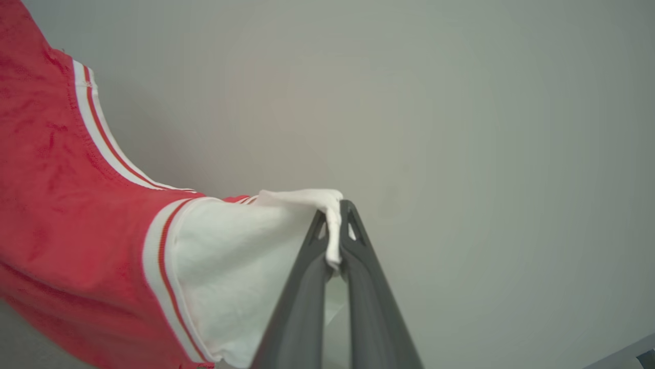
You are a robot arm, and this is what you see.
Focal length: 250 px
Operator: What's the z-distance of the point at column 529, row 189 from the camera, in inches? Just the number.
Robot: 10.3
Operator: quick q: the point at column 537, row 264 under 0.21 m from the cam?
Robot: No.
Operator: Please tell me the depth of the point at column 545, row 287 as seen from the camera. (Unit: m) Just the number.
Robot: 0.292
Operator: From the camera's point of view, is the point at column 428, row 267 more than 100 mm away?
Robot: Yes.
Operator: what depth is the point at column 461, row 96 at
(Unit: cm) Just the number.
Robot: 25.1
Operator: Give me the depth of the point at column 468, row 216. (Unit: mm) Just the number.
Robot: 264
